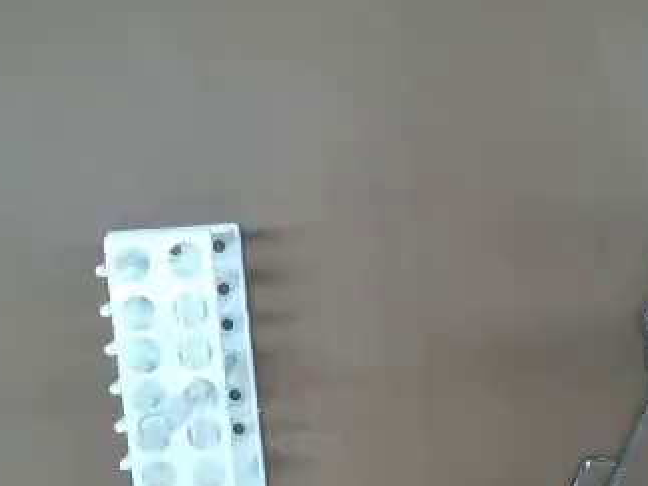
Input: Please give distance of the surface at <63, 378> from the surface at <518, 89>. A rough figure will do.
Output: 16 inches.
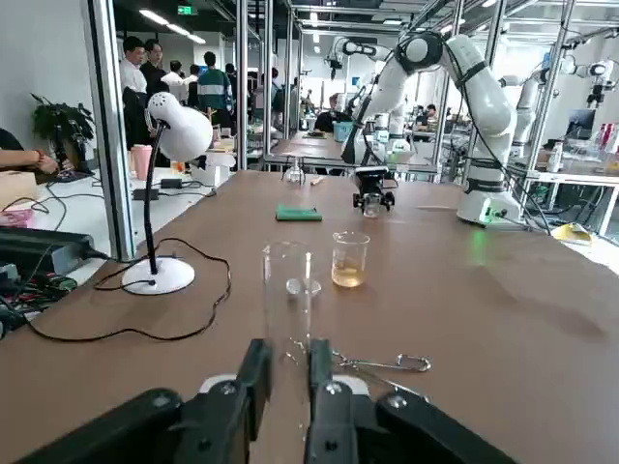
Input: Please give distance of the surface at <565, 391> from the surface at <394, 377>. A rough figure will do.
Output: 9 inches.
